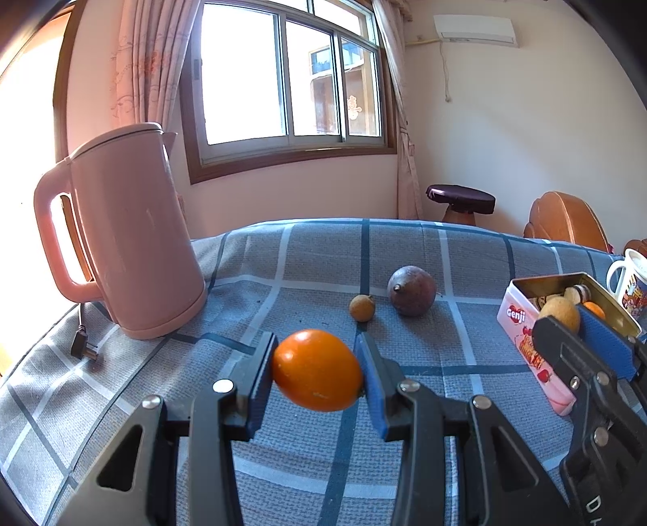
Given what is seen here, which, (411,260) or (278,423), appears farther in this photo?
(411,260)

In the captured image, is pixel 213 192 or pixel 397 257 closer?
pixel 397 257

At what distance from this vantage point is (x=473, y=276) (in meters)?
0.268

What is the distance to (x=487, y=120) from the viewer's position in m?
1.512

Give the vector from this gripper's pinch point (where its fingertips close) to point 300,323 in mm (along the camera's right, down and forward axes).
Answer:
(-16, 13, 121)

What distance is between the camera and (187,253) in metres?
0.266

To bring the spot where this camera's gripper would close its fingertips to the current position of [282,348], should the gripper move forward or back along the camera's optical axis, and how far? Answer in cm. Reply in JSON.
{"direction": "back", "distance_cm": 3.1}

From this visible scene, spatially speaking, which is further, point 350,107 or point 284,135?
point 350,107

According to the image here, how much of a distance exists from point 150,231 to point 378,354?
9.50 inches

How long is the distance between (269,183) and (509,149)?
212.8 cm

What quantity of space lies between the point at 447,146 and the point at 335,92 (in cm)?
124.5

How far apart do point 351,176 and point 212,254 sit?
4.957ft

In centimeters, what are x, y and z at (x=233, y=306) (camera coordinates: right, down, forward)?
(-9.5, 3.4, 27.2)

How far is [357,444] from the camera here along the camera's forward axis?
0.443 feet

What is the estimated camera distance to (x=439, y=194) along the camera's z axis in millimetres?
1648

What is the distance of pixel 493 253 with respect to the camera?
0.269 meters

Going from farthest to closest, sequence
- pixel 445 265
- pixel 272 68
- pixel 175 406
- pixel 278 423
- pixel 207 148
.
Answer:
pixel 272 68, pixel 207 148, pixel 445 265, pixel 278 423, pixel 175 406

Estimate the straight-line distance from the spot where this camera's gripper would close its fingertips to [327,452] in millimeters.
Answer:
79

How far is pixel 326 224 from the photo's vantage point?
1.091ft

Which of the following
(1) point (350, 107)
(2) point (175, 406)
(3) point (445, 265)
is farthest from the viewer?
(1) point (350, 107)

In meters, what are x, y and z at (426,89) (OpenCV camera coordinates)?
(1.071, -1.827, 1.723)

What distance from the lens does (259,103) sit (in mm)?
1051

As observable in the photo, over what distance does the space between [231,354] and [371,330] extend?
0.134 meters

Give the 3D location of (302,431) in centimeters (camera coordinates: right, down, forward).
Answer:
(-0.9, 10.7, 14.8)

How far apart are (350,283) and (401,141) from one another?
2.200 metres

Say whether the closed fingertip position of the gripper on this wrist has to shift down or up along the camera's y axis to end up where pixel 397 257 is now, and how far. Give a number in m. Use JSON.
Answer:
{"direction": "up", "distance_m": 0.058}

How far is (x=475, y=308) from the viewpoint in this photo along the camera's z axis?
0.242m
